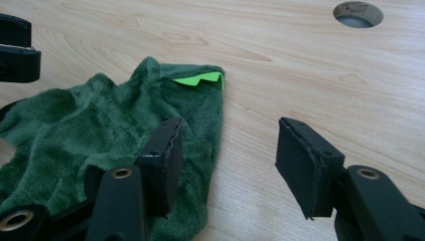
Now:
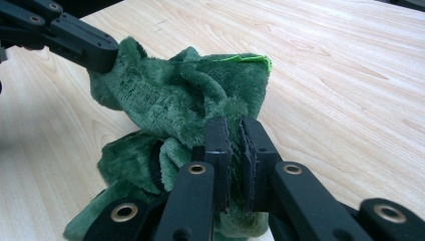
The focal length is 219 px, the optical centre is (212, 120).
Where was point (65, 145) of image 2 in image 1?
out of view
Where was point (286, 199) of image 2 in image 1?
on the gripper
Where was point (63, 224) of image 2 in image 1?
out of view
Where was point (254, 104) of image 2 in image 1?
moved
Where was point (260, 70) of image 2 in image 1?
moved
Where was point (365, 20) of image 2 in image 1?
out of view
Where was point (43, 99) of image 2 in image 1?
out of view
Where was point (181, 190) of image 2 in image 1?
on the gripper
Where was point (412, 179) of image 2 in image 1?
hidden
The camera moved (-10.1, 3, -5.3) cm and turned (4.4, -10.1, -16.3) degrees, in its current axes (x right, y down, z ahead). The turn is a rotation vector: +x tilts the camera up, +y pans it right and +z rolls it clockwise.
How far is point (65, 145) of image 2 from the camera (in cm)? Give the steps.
In image 1: out of view, so can't triangulate
Depth: about 24.0 cm
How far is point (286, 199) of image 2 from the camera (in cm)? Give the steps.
In image 1: it moves with the camera, so can't triangulate
Depth: about 6.0 cm
